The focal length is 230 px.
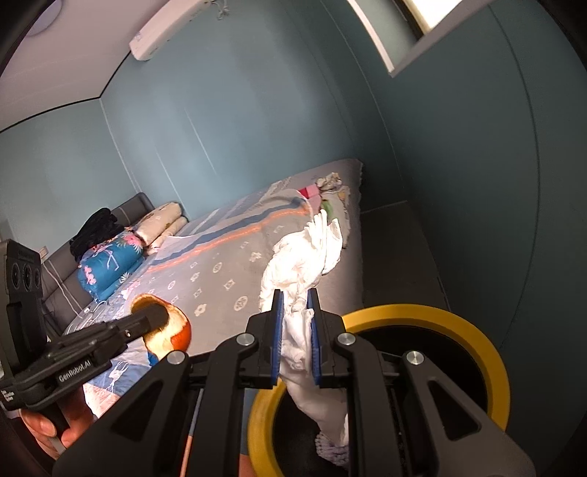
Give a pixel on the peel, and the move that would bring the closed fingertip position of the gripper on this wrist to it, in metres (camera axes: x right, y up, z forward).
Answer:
[172, 334], offset (-0.090, -0.033, 0.006)

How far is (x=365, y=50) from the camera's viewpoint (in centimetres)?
78.8

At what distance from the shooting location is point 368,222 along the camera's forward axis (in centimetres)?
157.1

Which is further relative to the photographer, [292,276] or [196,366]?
[292,276]

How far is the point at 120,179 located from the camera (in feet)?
6.84

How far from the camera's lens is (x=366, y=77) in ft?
3.97

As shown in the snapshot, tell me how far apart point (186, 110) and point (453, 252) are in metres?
2.18

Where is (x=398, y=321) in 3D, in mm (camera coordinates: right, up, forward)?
(129, -104, 248)

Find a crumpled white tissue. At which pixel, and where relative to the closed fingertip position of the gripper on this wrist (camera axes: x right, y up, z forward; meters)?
(304, 257), offset (0.004, 0.025, 0.007)

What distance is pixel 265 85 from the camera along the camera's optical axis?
55.52 inches

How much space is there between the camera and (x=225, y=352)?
0.07 meters

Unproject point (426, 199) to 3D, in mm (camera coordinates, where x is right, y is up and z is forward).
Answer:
(579, 173, 869)

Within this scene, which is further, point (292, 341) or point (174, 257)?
point (174, 257)

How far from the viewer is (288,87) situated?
4.546 feet

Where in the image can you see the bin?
(492,352)

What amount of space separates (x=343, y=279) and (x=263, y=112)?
1510mm

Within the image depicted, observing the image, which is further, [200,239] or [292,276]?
[200,239]

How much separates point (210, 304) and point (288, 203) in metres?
0.52

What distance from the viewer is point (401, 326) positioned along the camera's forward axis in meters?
0.25

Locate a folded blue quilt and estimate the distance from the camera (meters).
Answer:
(109, 267), 1.253 meters

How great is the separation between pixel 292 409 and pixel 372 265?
3.407 ft
